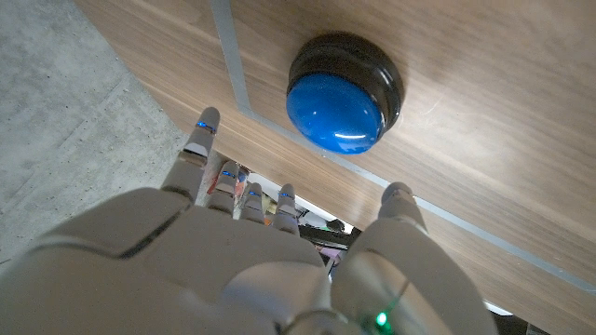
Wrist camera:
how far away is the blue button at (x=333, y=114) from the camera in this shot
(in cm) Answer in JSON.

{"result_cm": 13.9}

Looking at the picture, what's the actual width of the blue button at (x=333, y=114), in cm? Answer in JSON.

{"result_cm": 6.6}

